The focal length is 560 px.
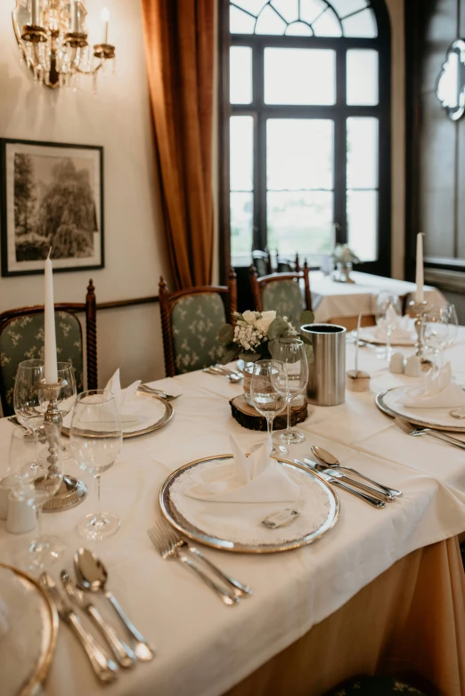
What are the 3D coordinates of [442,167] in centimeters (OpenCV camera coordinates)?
(182, -156, 482)

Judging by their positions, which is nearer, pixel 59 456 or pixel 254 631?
pixel 254 631

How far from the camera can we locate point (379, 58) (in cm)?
505

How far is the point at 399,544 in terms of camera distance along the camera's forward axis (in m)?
1.03

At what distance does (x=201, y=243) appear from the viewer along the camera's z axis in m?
3.28

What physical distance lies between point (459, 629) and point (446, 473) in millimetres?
305

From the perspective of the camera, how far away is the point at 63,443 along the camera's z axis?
4.37 ft

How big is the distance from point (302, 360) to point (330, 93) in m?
4.38

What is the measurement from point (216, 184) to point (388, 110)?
2.54 meters

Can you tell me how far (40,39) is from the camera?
7.27 feet

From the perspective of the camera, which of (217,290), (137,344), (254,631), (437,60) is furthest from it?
(437,60)

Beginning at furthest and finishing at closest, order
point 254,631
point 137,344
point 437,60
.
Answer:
1. point 437,60
2. point 137,344
3. point 254,631

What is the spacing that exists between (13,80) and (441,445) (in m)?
2.36

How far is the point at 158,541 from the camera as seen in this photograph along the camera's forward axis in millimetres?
924

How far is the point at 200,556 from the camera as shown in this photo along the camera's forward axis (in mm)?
876

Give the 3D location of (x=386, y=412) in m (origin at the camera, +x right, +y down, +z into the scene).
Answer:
(0.42, 0.18, 1.52)

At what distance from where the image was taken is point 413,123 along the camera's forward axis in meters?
5.05

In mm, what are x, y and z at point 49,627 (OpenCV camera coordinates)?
(-234, 358, 709)

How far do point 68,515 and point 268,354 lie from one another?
2.38 feet

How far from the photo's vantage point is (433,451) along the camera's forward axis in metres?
1.28

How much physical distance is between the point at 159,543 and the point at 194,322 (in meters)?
1.64

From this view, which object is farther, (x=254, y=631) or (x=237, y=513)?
(x=237, y=513)

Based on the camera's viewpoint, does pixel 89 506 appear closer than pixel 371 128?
Yes
